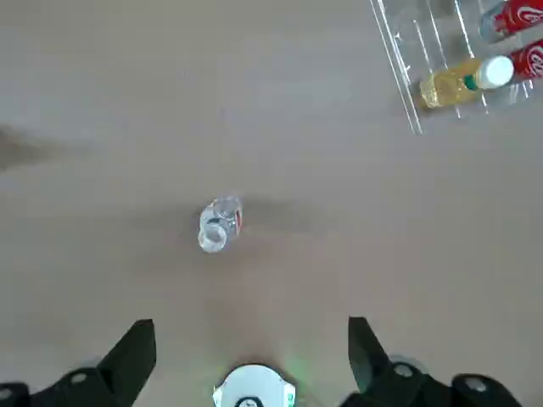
The distance between the camera and the spot at <157, 342> comes out to 73.7 cm.
For the spot at <180, 48> versus the spot at <259, 302>, the deeper object is the spot at <259, 302>.
Measured from the camera, the spot at <293, 175> is 66.2 cm away.
As the crow flies, the spot at <259, 334> to the spot at <180, 48> is 61.3 cm.
